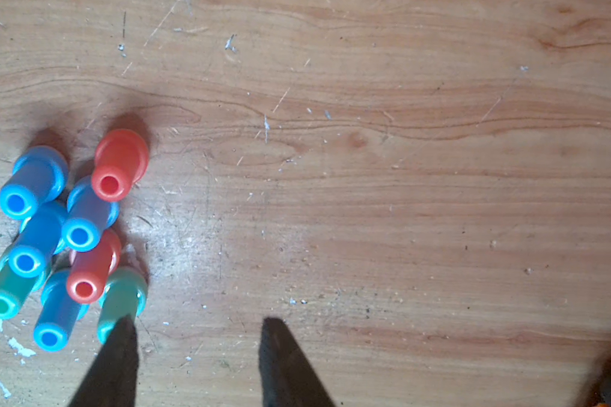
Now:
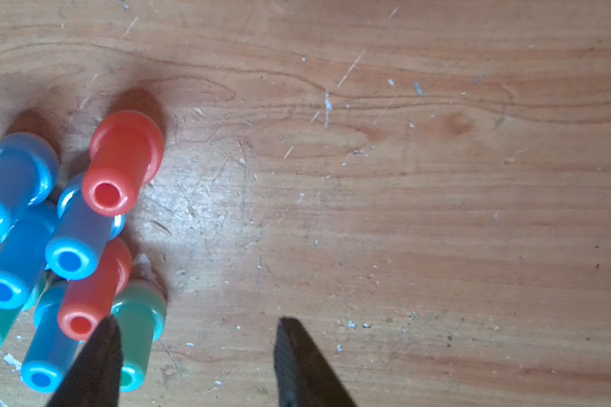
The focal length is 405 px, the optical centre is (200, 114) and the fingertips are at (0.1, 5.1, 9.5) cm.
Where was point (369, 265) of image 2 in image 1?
[303, 249]
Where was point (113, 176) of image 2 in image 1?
[114, 171]
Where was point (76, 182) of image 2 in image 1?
[82, 182]
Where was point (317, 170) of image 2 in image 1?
[261, 175]
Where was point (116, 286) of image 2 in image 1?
[109, 266]
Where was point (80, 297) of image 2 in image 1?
[84, 267]
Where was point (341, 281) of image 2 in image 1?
[282, 263]
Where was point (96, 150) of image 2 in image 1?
[99, 156]
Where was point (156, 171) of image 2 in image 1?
[142, 175]
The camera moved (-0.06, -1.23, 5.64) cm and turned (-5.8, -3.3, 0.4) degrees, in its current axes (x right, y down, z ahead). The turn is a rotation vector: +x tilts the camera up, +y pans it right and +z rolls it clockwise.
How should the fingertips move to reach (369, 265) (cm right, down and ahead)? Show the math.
In image 1: (303, 249)
Lens distortion: small
With the camera's turn undone = (303, 249) rotated by (5.8, 3.3, -0.4) degrees = (326, 206)
Disparity in y = 206 − 265 = -59 px
Pixels from centre = 206 − 114 = 92 px
Depth = (focal length × move down − pixels from centre × move ahead) ÷ disparity = (405 × (-1.23) − 92 × 5.64) ÷ (-59) = (-498.15 − 518.88) ÷ (-59) = -1017.03 ÷ (-59) = 17.2 cm
Right of the camera ≈ 7.3 cm
Down from the camera ≈ 6.0 cm
Offset = (right, down, depth) − fingertips = (7.3, 6.0, 17.2) − (0.1, 5.1, 9.5) = (7.2, 0.9, 7.7) cm
Would closing now pinch that exact spot? no
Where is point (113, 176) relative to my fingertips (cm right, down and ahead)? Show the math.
In image 1: (114, 171)
Lens distortion: small
With the camera's turn undone = (114, 171) rotated by (5.8, 3.3, -0.4) degrees = (139, 130)
Disparity in y = 130 − 176 = -46 px
Pixels from centre = 130 − 114 = 16 px
Depth = (focal length × move down − pixels from centre × move ahead) ÷ disparity = (405 × (-1.23) − 16 × 5.64) ÷ (-46) = (-498.15 − 90.24) ÷ (-46) = -588.39 ÷ (-46) = 12.8 cm
Right of the camera ≈ -2.7 cm
Down from the camera ≈ 1.8 cm
Offset = (right, down, depth) − fingertips = (-2.7, 1.8, 12.8) − (0.1, 5.1, 9.5) = (-2.8, -3.3, 3.3) cm
Would closing now pinch that exact spot? no
